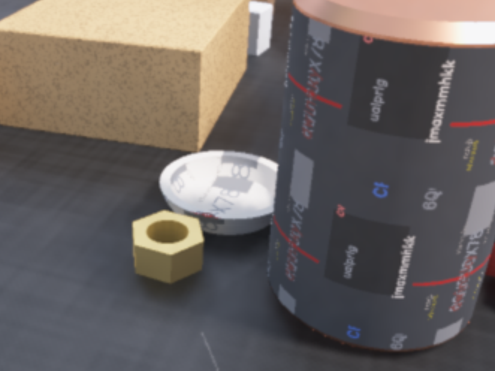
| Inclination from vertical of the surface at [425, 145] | 0° |
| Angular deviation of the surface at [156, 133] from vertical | 0° |
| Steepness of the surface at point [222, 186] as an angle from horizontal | 0° |
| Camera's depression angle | 30° |
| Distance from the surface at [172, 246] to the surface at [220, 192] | 6 centimetres |
